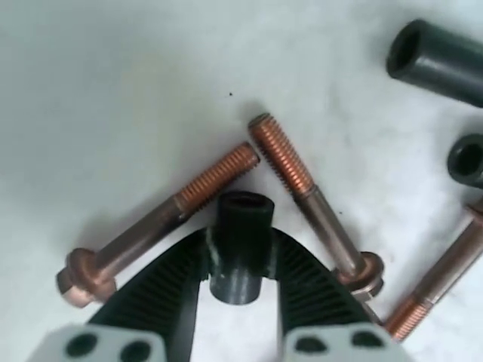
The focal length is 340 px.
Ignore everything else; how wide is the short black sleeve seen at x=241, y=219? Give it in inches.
1 in, roughly.
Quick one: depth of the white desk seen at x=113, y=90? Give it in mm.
Looks like 124 mm.
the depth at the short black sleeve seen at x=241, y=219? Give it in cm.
It's roughly 11 cm from the lens.
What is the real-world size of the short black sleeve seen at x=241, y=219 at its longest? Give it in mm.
I'd say 42 mm.
